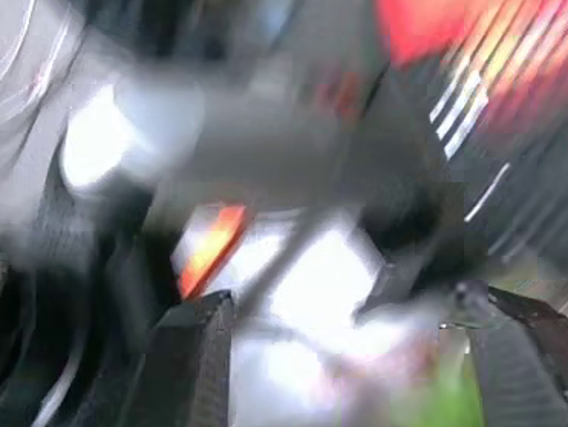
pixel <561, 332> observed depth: 78 mm
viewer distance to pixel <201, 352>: 76 mm
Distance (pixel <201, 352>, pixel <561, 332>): 47 mm
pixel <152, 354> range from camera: 76 mm
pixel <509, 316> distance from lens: 84 mm
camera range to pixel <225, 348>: 95 mm
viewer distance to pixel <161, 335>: 80 mm
